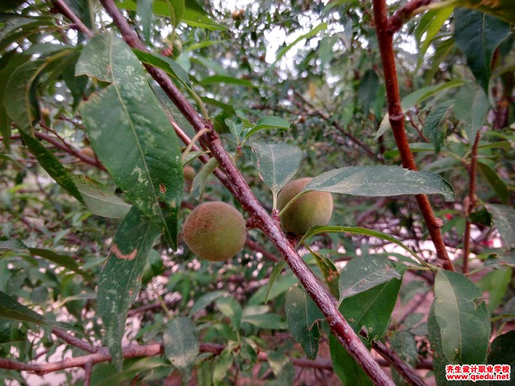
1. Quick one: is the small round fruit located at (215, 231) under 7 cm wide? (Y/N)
Y
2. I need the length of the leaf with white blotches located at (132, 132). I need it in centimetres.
around 7.7 cm
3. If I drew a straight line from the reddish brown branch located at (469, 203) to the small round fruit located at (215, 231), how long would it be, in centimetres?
Somewhere around 19.6 cm.
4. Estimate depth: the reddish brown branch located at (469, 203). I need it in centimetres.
The camera is 25.7 cm from the reddish brown branch located at (469, 203).
